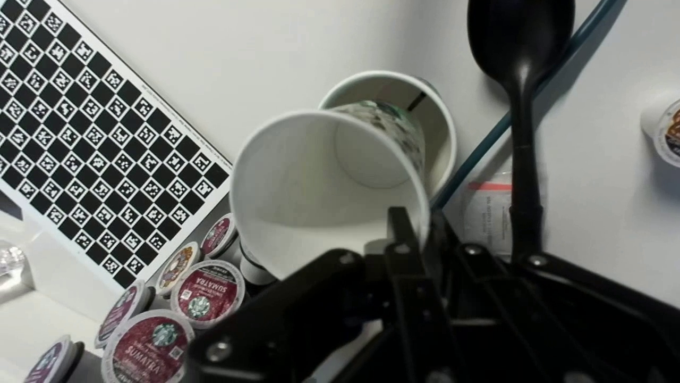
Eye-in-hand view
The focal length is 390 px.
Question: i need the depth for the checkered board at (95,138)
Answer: approximately 40.7 centimeters

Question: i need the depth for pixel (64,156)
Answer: approximately 41.3 centimeters

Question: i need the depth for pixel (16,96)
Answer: approximately 40.6 centimeters

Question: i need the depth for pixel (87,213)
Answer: approximately 42.2 centimeters

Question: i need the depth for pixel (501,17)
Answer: approximately 25.4 centimeters

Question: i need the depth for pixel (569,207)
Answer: approximately 32.3 centimeters

